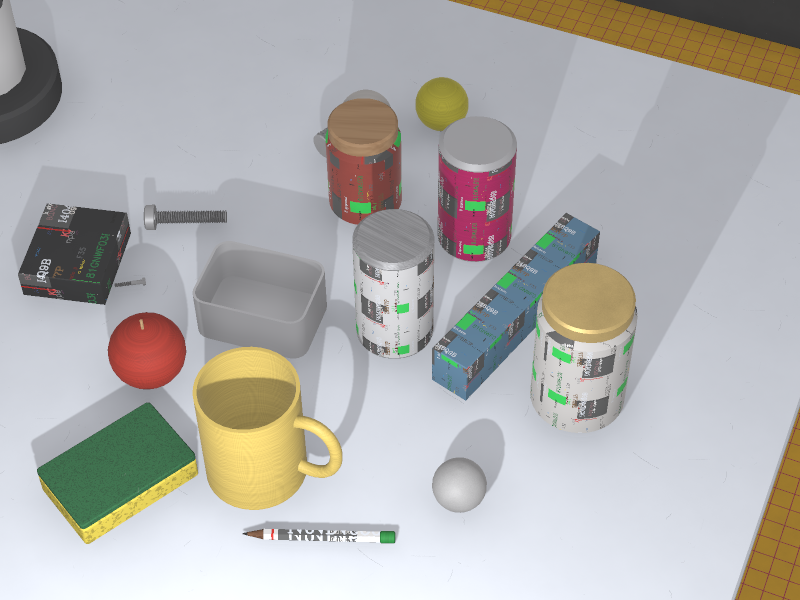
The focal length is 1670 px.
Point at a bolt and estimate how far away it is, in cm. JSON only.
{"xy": [180, 217], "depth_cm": 149.5}
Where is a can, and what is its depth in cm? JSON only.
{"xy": [394, 283], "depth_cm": 132.8}
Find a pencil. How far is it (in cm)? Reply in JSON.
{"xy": [324, 535], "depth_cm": 128.7}
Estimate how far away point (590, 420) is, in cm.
133.8
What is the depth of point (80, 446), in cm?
131.8
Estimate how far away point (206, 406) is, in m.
1.298
